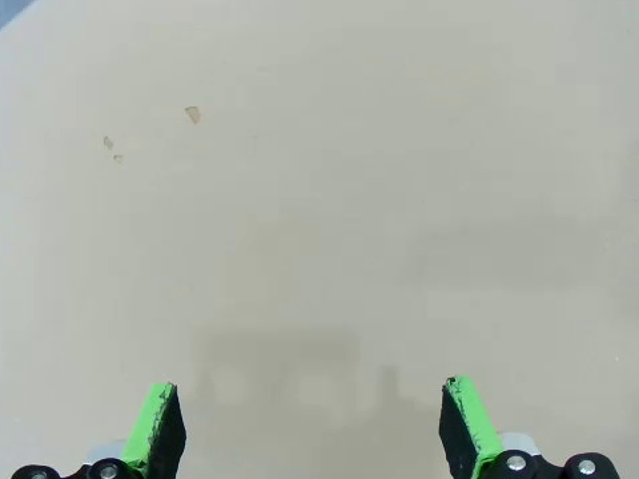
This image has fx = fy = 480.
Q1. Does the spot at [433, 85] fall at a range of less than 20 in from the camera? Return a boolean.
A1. true

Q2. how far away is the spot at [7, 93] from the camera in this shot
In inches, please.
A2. 11.9

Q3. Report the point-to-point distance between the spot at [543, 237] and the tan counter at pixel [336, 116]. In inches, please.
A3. 5.3

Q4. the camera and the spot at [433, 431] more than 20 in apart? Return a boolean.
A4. false

